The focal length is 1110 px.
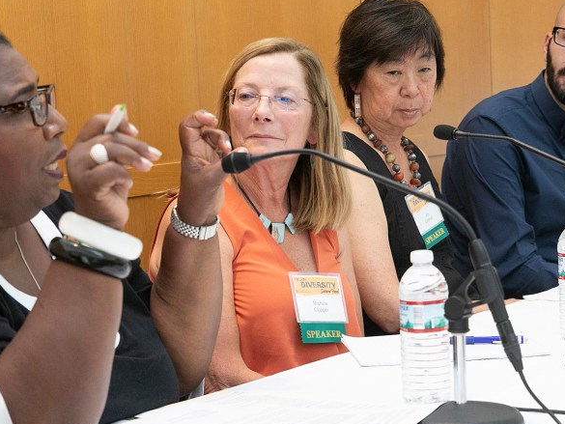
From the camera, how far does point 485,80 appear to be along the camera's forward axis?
4.42 metres

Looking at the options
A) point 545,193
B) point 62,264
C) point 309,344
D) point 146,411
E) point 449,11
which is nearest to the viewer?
point 62,264

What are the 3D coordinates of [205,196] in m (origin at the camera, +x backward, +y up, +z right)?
(-1.75, 0.02, -0.12)

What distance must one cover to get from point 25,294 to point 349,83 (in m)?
1.93

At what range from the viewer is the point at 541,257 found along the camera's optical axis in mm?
3026

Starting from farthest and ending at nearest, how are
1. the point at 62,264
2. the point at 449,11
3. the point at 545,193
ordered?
1. the point at 449,11
2. the point at 545,193
3. the point at 62,264

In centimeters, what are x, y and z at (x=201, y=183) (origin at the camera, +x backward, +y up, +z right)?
(-175, 4, -13)

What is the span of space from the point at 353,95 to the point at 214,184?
63.4 inches

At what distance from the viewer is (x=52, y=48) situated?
305cm

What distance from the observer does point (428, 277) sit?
1.48 m

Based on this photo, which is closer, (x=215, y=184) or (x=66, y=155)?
(x=66, y=155)

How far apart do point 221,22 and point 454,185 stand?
883mm

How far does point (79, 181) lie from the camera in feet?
4.11

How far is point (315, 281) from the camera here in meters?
2.17

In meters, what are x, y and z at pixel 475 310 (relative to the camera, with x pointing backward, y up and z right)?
(-2.19, -0.20, 0.39)

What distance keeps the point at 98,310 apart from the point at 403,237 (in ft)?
5.91

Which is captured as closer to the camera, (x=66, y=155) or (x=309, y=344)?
(x=66, y=155)

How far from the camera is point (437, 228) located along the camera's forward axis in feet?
9.87

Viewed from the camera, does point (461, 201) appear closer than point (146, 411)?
No

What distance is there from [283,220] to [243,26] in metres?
1.30

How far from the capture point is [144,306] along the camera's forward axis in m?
1.77

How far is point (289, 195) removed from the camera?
239 centimetres

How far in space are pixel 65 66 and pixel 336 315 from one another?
1.31 metres
